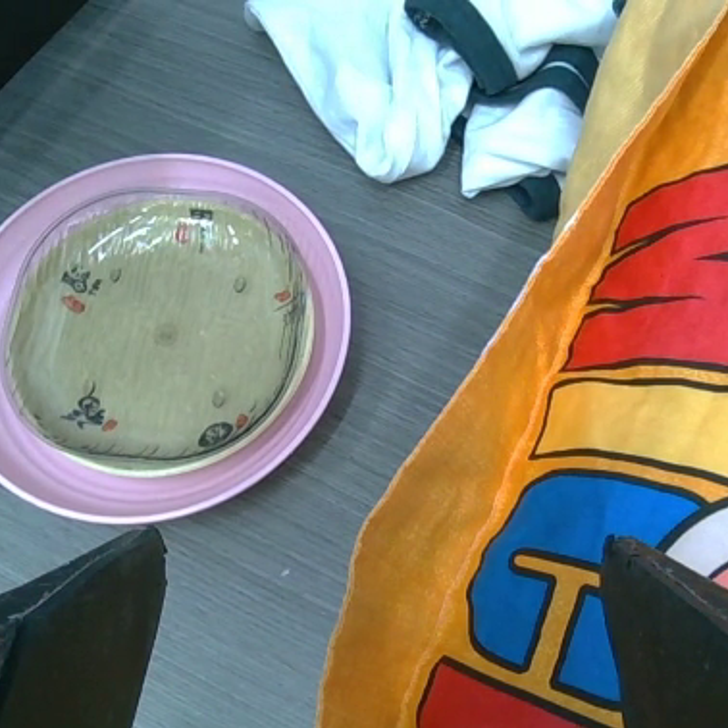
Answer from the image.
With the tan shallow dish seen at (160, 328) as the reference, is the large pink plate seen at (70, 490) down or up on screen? down
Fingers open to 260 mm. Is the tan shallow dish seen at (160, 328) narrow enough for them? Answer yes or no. yes
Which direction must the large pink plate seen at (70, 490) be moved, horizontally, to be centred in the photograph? right
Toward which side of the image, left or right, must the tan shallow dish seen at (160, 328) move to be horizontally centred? right
